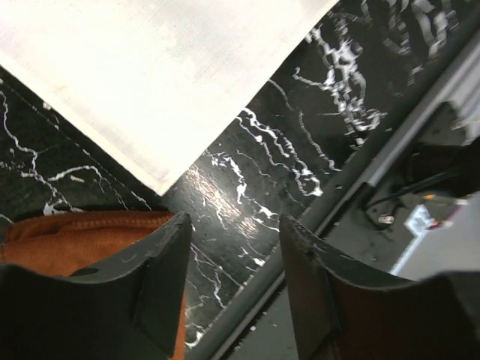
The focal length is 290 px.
The gap between the jaw tips and the cloth near (54, 245) is about 16.2 cm.
